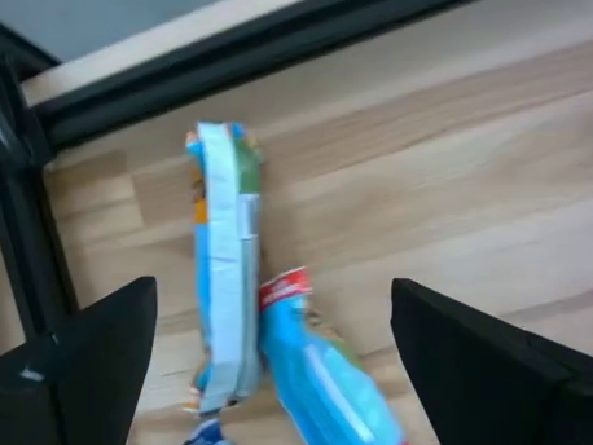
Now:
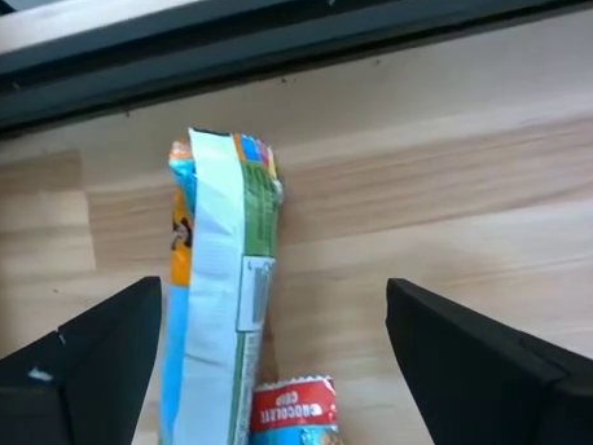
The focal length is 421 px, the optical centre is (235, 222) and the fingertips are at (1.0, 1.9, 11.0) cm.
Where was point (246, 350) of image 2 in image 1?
[248, 251]
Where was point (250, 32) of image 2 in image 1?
[222, 58]
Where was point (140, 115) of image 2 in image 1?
[158, 121]
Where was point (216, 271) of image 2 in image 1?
[223, 204]
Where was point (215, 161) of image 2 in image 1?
[215, 140]
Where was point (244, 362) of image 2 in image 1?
[247, 258]
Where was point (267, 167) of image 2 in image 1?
[249, 140]
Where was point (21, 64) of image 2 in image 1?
[80, 97]
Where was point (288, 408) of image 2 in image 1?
[280, 290]
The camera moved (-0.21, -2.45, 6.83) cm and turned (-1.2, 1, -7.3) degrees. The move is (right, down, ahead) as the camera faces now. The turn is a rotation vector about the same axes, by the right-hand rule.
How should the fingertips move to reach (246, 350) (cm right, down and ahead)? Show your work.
Match in image 1: (248, 251)
Lens distortion: small
With the camera's turn undone = (248, 251) rotated by (1.2, -1, 7.3) degrees = (237, 243)
Parallax in y = 243 - 350 = -107 px
Pixels from centre = 243 - 222 = 21 px
Depth = (focal length · move down - pixels from centre · move ahead) / parallax = (421 · (-2.45) - 21 · 6.83) / (-107) = (-1031.45 - 143.43) / (-107) = -1174.88 / (-107) = 11.0 cm
Right of the camera = (x - centre x) · depth / focal length = (246 - 235) · 11.0 / 421 = 0.3 cm
Down from the camera = (y - centre y) · depth / focal length = (350 - 222) · 11.0 / 421 = 3.3 cm
From the fingertips = (right, down, depth) - fingertips = (0.3, 3.3, 11.0) - (1.0, 1.9, 11.0) = (-0.7, 1.4, 0.0) cm
Between the fingers? maybe
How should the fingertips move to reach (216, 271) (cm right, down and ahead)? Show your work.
Match in image 1: (223, 204)
Lens distortion: small
With the camera's turn undone = (223, 204) rotated by (1.2, -1, 7.3) degrees = (219, 193)
Parallax in y = 193 - 271 = -78 px
Pixels from centre = 193 - 222 = -29 px
Depth = (focal length · move down - pixels from centre · move ahead) / parallax = (421 · (-2.45) - (-29) · 6.83) / (-78) = (-1031.45 - (-198.07)) / (-78) = -833.38 / (-78) = 10.7 cm
Right of the camera = (x - centre x) · depth / focal length = (216 - 235) · 10.7 / 421 = -0.5 cm
Down from the camera = (y - centre y) · depth / focal length = (271 - 222) · 10.7 / 421 = 1.2 cm
From the fingertips = (right, down, depth) - fingertips = (-0.5, 1.2, 10.7) - (1.0, 1.9, 11.0) = (-1.5, -0.7, -0.3) cm
Between the fingers? yes
